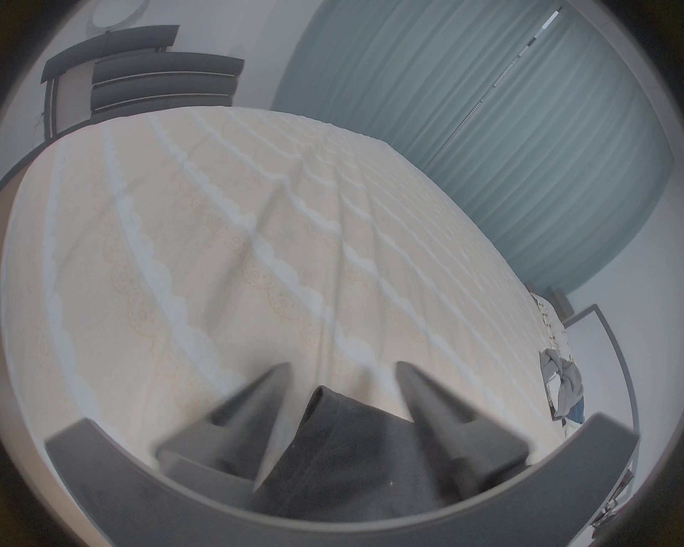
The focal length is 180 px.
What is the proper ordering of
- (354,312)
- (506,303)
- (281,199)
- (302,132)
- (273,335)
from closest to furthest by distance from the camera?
(273,335) → (354,312) → (281,199) → (302,132) → (506,303)

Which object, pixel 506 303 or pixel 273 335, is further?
pixel 506 303

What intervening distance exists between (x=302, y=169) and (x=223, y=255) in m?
0.184

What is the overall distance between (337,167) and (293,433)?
1.183ft

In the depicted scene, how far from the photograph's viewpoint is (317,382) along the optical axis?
3.98 inches

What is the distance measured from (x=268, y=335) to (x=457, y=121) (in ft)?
5.224

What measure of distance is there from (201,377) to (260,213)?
0.132 m

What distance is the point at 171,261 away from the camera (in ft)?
0.306

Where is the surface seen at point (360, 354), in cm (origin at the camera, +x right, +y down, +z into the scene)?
(1.5, 5.8, 12.7)

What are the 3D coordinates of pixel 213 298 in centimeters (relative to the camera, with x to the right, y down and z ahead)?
(-7.5, 1.5, 9.7)

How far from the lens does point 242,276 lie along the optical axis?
115 mm

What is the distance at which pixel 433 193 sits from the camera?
68.4 cm

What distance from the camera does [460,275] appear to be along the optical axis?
309 millimetres

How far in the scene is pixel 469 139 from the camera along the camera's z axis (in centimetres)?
93.7

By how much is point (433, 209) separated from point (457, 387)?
0.486m

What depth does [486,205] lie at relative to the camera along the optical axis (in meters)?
1.104

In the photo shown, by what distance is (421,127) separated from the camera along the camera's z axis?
41.22 inches

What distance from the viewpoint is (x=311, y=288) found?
5.43 inches

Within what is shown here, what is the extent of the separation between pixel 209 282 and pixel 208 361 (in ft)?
0.155

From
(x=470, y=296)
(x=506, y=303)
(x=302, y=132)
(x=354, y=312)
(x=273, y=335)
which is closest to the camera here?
(x=273, y=335)

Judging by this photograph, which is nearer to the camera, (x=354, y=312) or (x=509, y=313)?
(x=354, y=312)

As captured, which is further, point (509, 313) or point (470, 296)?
point (509, 313)

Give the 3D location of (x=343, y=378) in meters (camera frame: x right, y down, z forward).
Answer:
(0.002, 0.067, 0.110)
